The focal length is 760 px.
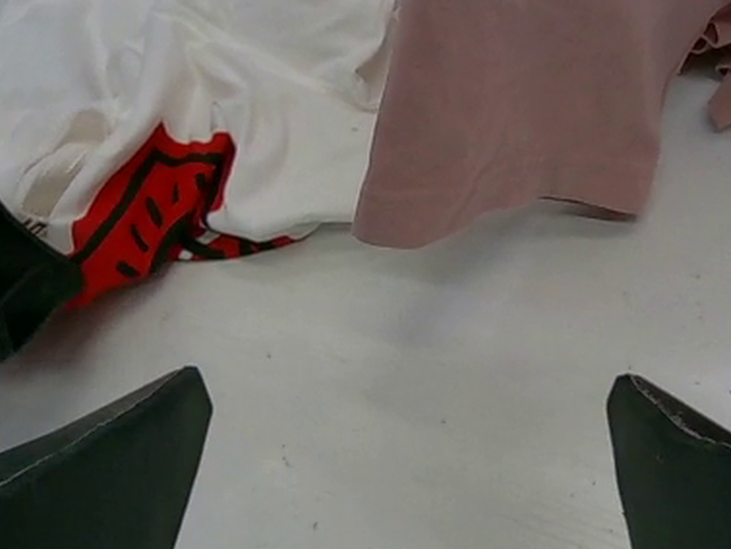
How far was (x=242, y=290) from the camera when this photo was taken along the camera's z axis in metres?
0.40

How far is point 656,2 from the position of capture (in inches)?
11.05

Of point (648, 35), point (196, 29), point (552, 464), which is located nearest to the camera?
point (648, 35)

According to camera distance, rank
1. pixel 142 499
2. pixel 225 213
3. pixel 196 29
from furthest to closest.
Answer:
pixel 196 29
pixel 225 213
pixel 142 499

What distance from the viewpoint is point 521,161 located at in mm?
298

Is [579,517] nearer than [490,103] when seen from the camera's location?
No

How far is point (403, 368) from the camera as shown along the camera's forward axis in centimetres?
35.3

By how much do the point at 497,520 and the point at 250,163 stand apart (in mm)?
214

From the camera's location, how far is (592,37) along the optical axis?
262 millimetres

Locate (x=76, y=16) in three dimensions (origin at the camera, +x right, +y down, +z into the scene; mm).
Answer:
(-205, -184, 569)

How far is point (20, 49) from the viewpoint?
56.7cm

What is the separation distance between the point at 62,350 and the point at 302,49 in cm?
20.6

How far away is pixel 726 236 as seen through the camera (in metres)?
0.34

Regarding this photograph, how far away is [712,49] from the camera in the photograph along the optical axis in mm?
385

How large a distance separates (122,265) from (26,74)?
0.23 meters

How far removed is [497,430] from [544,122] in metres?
0.13

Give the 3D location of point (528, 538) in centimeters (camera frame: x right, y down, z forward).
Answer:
(6.6, 10.7, 29.8)

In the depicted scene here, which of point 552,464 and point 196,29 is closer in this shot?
point 552,464

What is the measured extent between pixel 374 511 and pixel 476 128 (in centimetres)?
16.7

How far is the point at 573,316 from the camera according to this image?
0.34 meters

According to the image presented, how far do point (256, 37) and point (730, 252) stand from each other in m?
0.28

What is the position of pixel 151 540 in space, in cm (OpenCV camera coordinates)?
(-3.5, 4.4, 12.6)

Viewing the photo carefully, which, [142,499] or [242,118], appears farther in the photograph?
[242,118]
